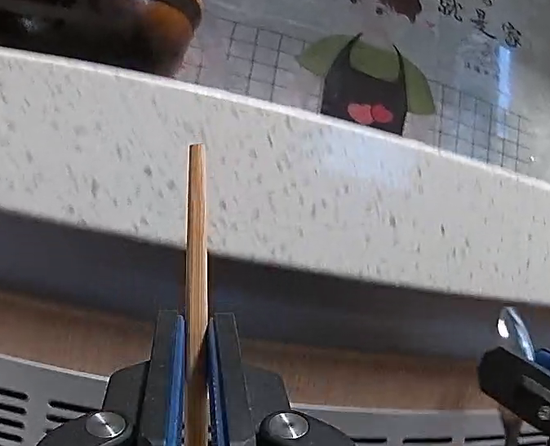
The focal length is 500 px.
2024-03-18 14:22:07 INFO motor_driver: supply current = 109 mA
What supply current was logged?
109 mA
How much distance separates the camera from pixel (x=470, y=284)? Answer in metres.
0.191m
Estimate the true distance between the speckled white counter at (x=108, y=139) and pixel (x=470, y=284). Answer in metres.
0.147m
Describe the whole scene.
A gripper at the bottom holds a thin wooden stick in front of a pale speckled counter edge. Behind the edge is a surface with a grid pattern, a cartoon figure in a dark apron with red hearts, and some Chinese writing, with a dark brown shiny object at the top left. At the lower right, part of another black device is in view beside a shiny metal object.
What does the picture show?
A gripper with black and blue jaws holds a thin wooden stick upright in front of a speckled white counter edge.
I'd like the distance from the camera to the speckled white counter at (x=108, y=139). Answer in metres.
0.152m
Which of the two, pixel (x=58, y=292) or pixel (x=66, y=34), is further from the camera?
pixel (x=66, y=34)
